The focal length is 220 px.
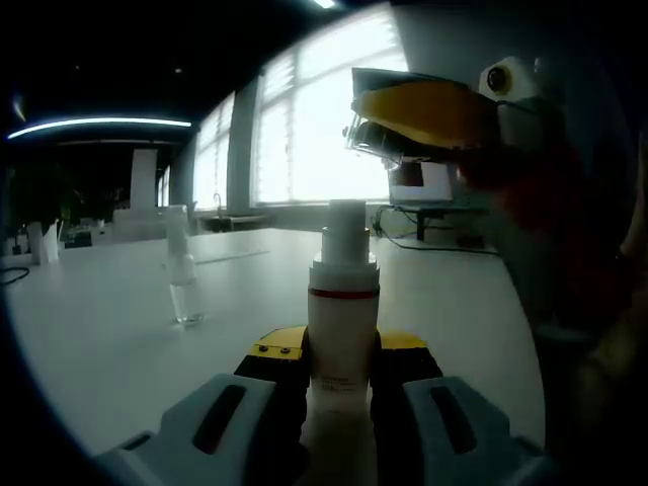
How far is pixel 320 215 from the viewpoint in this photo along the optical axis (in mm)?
1650

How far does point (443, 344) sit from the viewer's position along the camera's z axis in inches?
5.69

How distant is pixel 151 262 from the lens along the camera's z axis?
454 mm

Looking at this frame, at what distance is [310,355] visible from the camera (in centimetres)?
9.1

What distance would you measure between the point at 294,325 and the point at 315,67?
2.15 m

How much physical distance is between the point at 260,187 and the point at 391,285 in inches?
81.70

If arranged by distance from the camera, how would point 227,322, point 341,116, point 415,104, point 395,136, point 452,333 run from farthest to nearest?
point 341,116 → point 227,322 → point 452,333 → point 395,136 → point 415,104

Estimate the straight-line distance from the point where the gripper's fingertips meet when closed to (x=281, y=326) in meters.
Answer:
0.09

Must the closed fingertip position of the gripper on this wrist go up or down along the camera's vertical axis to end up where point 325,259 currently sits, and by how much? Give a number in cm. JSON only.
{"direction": "up", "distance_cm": 4.2}

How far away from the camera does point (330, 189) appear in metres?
1.57

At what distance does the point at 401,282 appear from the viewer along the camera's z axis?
31.6 centimetres

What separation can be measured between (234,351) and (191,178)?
14.523 feet

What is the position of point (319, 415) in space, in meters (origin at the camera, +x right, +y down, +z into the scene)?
(-0.006, 0.098, 0.090)

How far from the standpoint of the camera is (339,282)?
0.268 feet

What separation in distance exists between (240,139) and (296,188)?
4.005 ft

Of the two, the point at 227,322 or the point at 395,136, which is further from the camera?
the point at 227,322

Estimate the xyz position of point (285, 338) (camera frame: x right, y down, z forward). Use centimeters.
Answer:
(-2.1, 4.6, 9.1)

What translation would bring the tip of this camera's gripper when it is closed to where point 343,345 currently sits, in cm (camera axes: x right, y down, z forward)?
(0.8, -0.5, -4.0)

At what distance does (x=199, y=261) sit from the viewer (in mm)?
492

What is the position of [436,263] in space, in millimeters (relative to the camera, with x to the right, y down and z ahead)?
(228, 52, 419)

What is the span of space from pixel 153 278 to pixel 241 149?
2.37 m

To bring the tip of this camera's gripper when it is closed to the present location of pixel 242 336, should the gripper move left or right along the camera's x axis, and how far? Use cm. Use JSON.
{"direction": "left", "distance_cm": 7.9}

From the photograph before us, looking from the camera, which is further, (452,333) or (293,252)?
(293,252)

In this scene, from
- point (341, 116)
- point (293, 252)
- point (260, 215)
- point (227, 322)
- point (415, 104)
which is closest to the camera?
point (415, 104)

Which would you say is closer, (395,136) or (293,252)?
(395,136)

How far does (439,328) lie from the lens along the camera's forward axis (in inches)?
6.75

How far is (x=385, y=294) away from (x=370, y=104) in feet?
0.82
